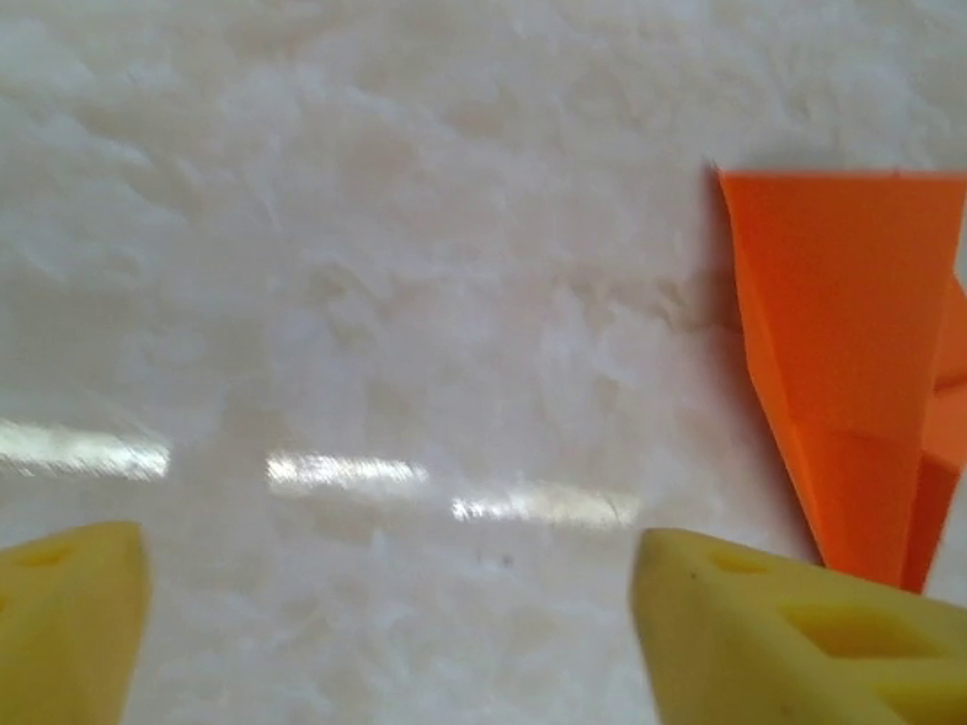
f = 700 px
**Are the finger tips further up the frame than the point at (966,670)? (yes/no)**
yes

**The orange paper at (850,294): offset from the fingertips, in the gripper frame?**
right by 0.166 m; down by 0.035 m; forward by 0.160 m

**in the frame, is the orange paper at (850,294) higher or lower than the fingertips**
higher

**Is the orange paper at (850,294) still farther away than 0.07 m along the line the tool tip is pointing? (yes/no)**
yes

